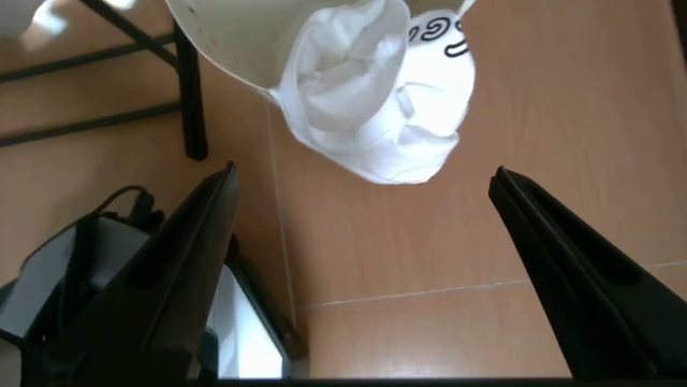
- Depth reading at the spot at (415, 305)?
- about 67 centimetres
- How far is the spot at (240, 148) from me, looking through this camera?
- about 74 centimetres
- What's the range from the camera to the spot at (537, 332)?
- about 64 centimetres
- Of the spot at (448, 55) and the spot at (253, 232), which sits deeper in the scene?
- the spot at (253, 232)
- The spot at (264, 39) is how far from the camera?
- about 69 centimetres
